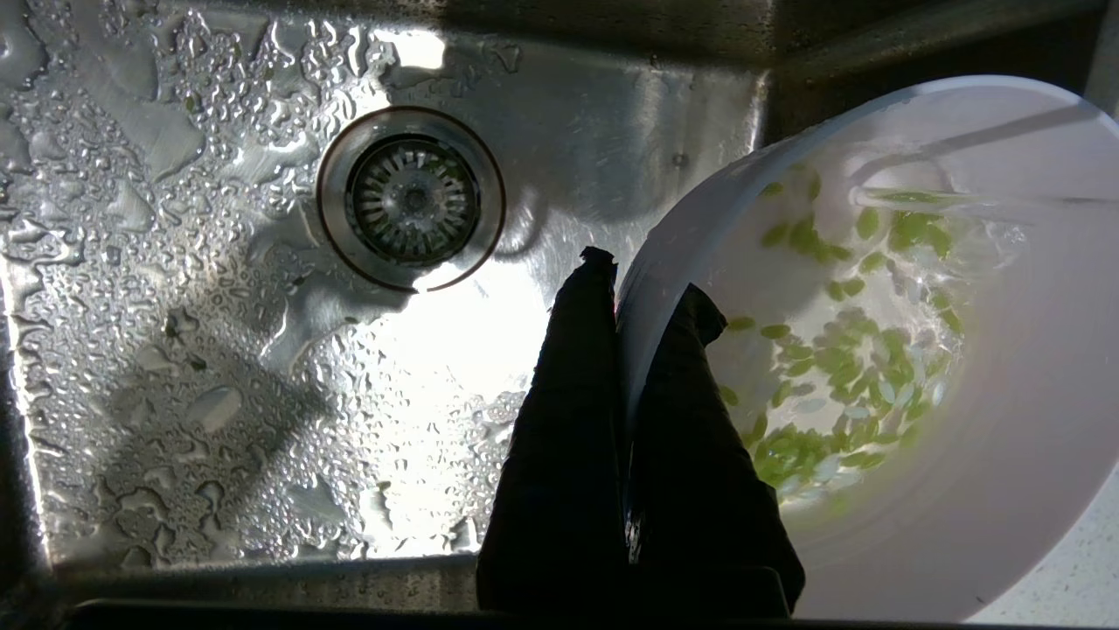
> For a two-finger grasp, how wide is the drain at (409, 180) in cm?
12.0 cm
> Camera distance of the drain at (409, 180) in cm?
37.8 cm
